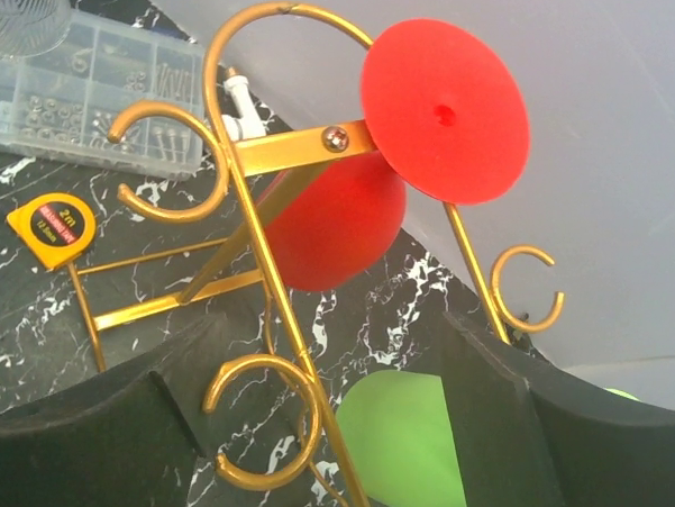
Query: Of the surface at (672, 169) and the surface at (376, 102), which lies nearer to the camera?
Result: The surface at (376, 102)
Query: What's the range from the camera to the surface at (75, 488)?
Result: Approx. 2.7 inches
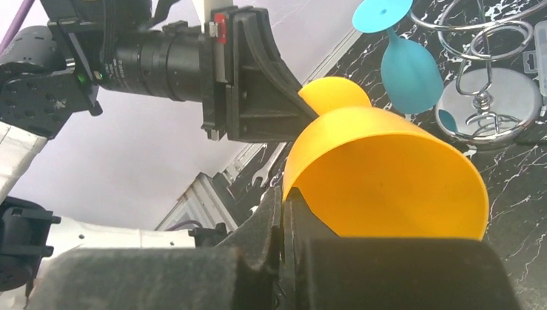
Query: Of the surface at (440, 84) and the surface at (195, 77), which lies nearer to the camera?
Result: The surface at (195, 77)
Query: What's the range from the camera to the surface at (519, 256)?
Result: Approx. 15.1 inches
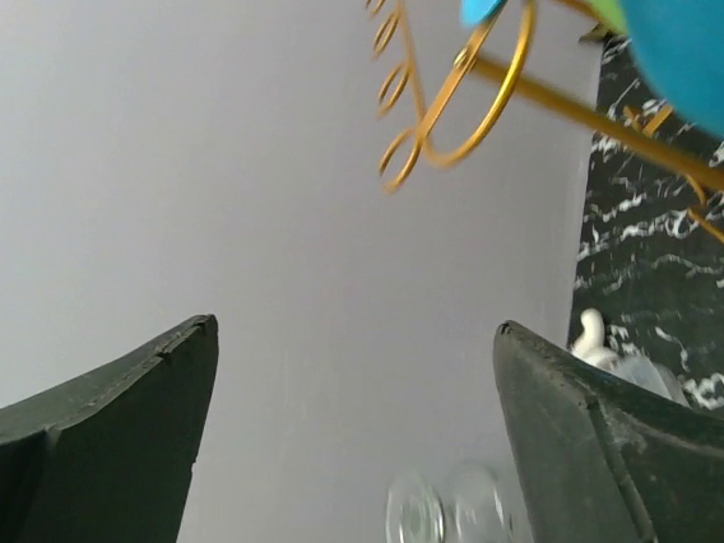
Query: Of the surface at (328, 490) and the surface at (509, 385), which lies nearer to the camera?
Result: The surface at (509, 385)
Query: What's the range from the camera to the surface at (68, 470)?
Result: Approx. 3.0 inches
